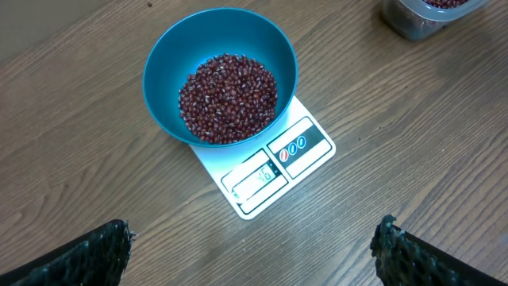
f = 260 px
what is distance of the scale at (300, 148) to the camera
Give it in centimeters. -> Approximately 33.4 centimeters.
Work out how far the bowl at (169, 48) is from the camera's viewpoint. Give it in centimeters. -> Approximately 30.6 centimeters.
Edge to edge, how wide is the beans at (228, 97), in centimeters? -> Approximately 12.6 centimeters.
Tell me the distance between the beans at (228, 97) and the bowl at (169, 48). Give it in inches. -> Approximately 3.5 inches.
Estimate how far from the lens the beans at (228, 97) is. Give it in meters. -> Approximately 0.316 meters.
